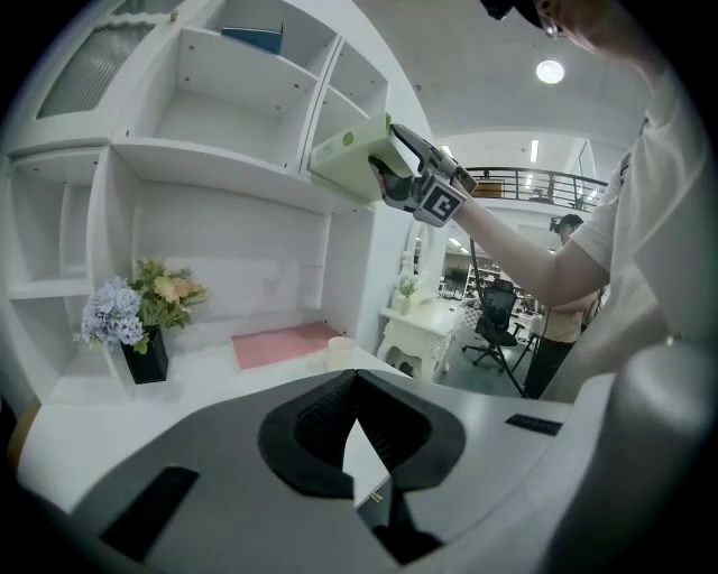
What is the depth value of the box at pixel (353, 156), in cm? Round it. 28
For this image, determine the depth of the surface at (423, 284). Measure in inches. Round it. 63
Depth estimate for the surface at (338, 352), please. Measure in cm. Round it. 44
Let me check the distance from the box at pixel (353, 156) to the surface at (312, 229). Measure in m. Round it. 0.43
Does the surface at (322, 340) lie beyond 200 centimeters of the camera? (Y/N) N.
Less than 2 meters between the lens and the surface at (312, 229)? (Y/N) Y.
